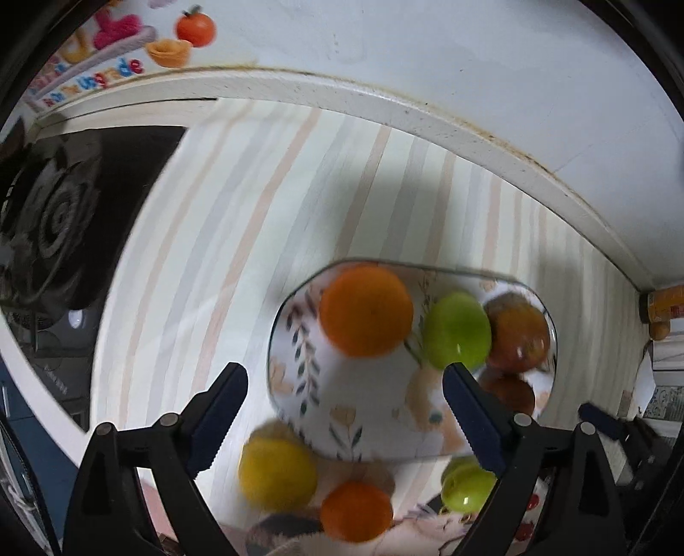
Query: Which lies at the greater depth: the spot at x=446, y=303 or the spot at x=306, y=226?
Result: The spot at x=306, y=226
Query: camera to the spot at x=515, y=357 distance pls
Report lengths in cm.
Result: 16.6 centimetres
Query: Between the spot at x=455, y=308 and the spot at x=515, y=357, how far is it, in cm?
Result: 6.7 centimetres
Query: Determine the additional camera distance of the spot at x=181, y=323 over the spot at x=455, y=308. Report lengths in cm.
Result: 3.1 centimetres
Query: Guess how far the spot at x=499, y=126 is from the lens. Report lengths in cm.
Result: 19.9 centimetres
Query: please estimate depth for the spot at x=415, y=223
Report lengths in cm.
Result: 23.6 centimetres
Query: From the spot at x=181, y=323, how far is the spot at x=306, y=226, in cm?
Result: 14.4 centimetres
